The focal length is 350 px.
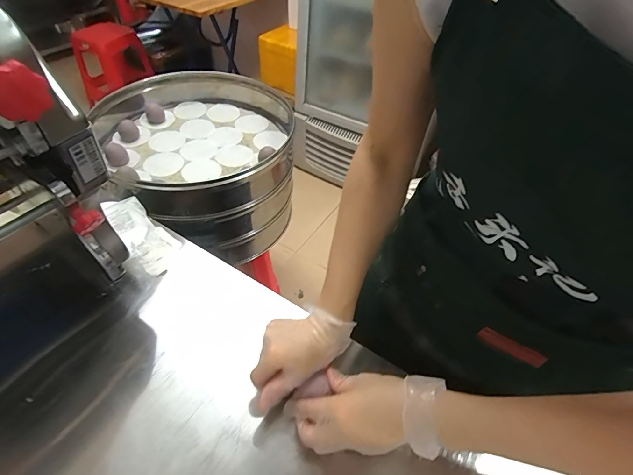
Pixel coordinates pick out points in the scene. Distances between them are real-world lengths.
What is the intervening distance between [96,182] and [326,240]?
48.55 inches

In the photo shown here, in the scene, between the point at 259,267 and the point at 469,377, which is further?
the point at 259,267

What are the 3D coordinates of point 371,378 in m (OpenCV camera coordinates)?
(0.057, 0.147, 0.363)

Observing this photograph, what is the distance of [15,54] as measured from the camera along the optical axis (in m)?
0.291

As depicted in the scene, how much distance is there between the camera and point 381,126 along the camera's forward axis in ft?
1.209

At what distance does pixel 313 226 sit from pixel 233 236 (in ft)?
2.955

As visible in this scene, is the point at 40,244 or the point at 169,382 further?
the point at 40,244

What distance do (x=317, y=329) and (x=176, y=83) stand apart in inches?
35.88

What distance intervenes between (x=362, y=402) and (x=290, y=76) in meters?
1.973

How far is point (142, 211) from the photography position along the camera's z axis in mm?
576

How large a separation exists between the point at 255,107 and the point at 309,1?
0.648 metres

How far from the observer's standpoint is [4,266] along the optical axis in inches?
21.61

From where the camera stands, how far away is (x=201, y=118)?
1.002 meters

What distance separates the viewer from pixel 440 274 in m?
0.412

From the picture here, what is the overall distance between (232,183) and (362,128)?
131.5 cm

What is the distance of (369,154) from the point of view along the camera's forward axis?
0.398m

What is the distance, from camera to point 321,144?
1.833 m

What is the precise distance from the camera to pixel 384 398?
0.337 metres

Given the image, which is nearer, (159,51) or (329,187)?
(329,187)

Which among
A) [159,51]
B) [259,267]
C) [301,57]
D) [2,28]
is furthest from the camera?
[159,51]

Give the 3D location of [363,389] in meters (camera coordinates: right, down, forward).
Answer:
(0.047, 0.154, 0.352)

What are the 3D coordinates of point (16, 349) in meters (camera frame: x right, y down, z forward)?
(-0.538, 0.200, 0.590)

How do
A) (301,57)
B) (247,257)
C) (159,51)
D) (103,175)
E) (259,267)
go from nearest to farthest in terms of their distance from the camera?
(103,175) → (247,257) → (259,267) → (301,57) → (159,51)
